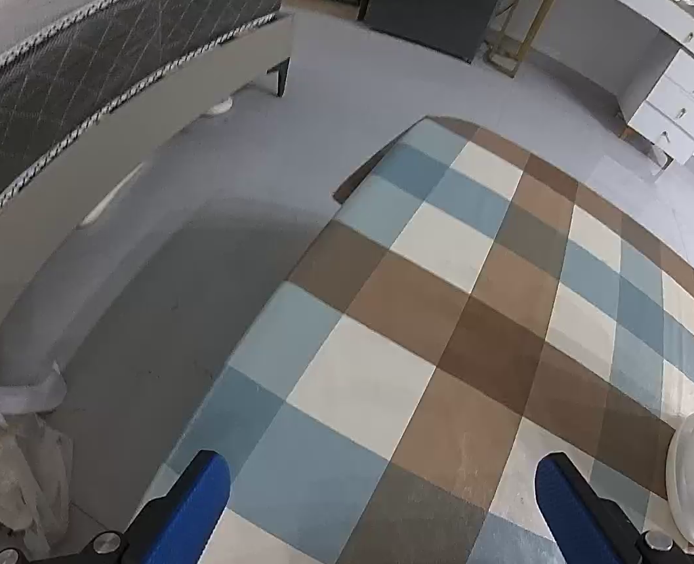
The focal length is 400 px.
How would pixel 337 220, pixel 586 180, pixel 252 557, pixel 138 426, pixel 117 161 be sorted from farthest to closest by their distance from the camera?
pixel 586 180 → pixel 117 161 → pixel 138 426 → pixel 337 220 → pixel 252 557

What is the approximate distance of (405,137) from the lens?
0.36 m

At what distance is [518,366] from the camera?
23.9cm

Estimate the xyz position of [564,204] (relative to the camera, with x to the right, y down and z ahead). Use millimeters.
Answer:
(213, -85, 359)

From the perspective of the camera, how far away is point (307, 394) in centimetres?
20.8

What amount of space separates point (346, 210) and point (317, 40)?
1338 millimetres

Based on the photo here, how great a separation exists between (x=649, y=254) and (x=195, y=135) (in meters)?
0.92

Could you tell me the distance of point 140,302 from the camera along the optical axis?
0.61 metres

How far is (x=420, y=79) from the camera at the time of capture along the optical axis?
1236mm

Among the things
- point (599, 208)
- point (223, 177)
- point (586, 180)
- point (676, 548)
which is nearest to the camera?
point (676, 548)

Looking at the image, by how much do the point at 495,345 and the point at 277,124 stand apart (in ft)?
2.80

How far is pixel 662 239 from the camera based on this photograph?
3.398ft

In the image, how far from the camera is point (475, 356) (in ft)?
0.78

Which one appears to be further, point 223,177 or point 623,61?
point 623,61

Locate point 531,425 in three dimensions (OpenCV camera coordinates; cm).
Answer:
(11.2, 8.5, 21.6)

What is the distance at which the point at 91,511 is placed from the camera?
1.363 ft

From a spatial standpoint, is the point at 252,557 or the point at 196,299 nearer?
the point at 252,557

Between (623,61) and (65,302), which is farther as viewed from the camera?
(623,61)

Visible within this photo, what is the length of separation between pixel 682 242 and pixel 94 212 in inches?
67.39

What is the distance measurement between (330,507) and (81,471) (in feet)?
1.60

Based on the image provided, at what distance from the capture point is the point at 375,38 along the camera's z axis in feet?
4.66

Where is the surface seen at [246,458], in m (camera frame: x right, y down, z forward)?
(-0.052, 0.085, 0.183)

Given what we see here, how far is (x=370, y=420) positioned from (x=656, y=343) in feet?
0.89
